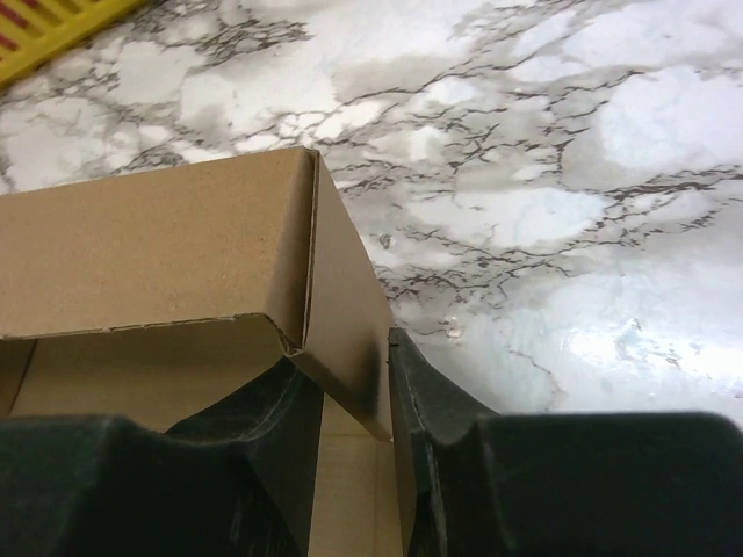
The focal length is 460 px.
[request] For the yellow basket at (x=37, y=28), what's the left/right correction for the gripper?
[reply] Left by 18.4 centimeters
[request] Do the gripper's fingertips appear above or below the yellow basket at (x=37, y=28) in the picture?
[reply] Below
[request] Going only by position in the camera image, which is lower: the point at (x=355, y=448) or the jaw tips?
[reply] The point at (x=355, y=448)
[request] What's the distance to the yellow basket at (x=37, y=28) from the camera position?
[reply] Approximately 25.7 centimeters
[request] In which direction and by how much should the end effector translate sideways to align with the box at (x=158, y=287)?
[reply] Left by 3.9 centimeters
